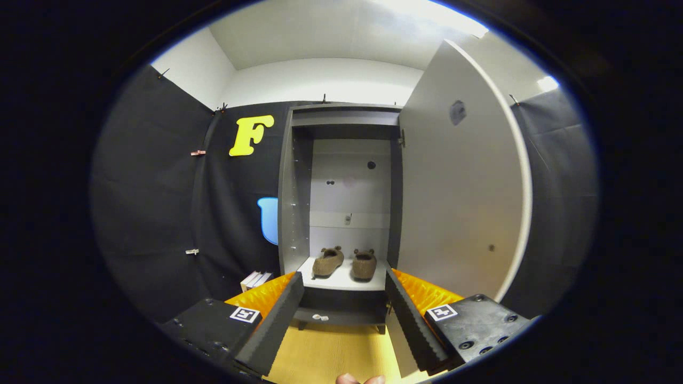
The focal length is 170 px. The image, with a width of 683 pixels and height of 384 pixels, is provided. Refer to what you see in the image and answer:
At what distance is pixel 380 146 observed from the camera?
2.442 feet

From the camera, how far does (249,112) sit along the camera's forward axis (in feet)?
2.994

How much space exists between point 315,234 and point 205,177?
81.6cm

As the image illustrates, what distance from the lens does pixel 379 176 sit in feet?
2.435

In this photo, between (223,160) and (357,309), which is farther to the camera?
(223,160)

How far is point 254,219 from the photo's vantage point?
0.875 meters

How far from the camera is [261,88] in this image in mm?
960

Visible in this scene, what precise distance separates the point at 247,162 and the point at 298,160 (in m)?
0.521

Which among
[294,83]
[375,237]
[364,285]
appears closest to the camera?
[364,285]

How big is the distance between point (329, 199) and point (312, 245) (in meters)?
0.250

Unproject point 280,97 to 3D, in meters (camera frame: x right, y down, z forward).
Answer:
(-0.450, -0.802, 0.957)

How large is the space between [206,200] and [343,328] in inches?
42.61

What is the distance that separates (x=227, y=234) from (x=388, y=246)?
87.2cm

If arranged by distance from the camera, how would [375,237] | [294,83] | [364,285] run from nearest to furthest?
[364,285] < [375,237] < [294,83]

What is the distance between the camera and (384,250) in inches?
28.90

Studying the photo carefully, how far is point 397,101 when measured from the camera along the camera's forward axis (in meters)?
0.967

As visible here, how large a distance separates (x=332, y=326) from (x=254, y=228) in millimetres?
705

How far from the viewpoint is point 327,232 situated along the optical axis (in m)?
0.756

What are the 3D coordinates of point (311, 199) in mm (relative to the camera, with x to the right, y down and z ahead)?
(-151, 1, 762)

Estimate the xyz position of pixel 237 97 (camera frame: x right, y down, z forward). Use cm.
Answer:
(-85.1, -91.2, 94.9)

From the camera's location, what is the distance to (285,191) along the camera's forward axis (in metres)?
0.487

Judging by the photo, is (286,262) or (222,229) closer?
(286,262)
